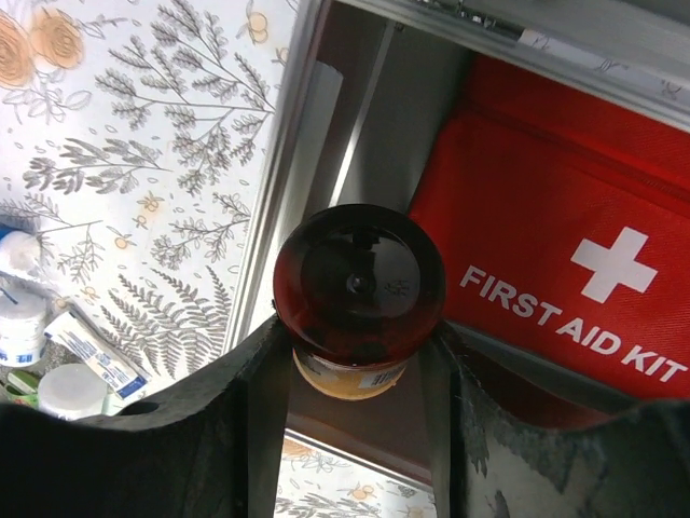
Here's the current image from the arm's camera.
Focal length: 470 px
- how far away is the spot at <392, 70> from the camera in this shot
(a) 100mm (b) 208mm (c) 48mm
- (b)
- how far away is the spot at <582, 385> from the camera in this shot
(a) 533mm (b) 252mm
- (b)
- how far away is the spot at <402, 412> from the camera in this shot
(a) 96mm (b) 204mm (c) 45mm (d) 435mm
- (b)
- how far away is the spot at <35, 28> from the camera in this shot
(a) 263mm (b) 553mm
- (a)
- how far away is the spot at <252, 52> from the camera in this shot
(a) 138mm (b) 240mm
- (b)
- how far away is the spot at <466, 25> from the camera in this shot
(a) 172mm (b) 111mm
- (b)
